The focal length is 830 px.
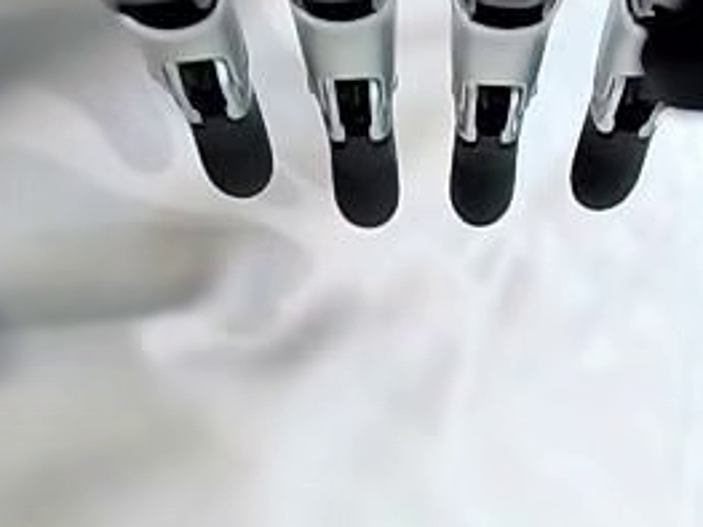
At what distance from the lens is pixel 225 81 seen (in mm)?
149

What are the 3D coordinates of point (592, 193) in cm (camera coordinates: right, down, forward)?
(5.2, -1.5, 17.9)

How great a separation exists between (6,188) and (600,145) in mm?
133

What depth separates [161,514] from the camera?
0.629 ft

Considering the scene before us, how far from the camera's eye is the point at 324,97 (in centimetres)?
16.0

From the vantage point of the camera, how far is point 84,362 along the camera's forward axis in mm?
199

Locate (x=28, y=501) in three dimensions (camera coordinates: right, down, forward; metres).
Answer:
(-0.070, 0.052, 0.183)

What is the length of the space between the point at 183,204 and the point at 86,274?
0.106 ft

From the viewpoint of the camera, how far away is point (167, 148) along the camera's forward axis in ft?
0.745

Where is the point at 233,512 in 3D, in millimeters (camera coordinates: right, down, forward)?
(-29, 61, 201)

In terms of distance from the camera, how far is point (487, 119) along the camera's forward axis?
6.60 inches

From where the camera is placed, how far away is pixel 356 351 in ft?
0.809

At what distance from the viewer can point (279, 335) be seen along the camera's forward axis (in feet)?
0.749

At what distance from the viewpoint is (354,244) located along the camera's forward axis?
0.260 meters
